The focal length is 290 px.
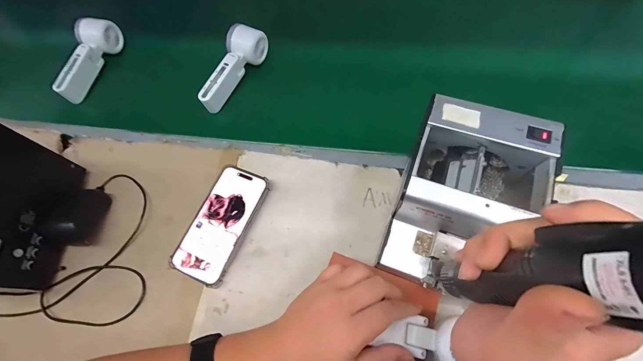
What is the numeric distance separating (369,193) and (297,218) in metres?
0.109

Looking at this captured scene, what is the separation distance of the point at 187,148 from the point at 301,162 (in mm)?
191

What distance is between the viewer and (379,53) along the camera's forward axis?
74.9 cm

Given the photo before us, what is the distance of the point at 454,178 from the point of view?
0.974 feet

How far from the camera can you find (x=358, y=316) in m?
0.271

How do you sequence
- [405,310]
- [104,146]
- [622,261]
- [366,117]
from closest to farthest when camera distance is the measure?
1. [622,261]
2. [405,310]
3. [104,146]
4. [366,117]

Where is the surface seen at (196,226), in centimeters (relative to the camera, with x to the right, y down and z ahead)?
(-17.6, 6.6, 41.3)

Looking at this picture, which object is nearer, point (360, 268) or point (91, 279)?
point (360, 268)

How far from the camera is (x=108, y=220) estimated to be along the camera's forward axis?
457 mm

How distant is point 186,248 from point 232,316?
0.111 meters

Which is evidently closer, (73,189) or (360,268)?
(360,268)

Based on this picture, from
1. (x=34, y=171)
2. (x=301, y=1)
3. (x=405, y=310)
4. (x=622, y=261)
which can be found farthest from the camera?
(x=301, y=1)

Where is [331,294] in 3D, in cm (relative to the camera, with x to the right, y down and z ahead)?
(1.1, 11.5, 29.5)

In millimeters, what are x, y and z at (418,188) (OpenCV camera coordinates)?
(89, 8, 269)

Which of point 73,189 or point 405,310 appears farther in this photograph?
point 73,189

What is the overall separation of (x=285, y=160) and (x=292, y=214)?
8.4 cm

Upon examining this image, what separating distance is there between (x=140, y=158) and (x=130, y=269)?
0.181m

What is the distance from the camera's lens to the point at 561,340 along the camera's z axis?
0.382 feet

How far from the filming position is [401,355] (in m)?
0.275

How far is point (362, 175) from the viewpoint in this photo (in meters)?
0.426

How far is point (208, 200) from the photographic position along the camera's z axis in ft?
1.392

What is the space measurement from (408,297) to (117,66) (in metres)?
0.694

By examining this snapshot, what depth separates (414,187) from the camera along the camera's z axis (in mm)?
269
